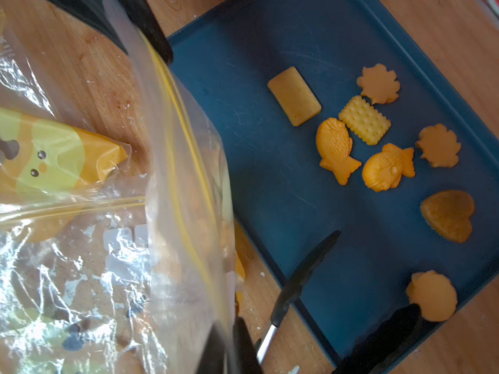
the blue tray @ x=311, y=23 from fingertips, gripper axes: 94 mm right, 122 mm up, 282 mm forward
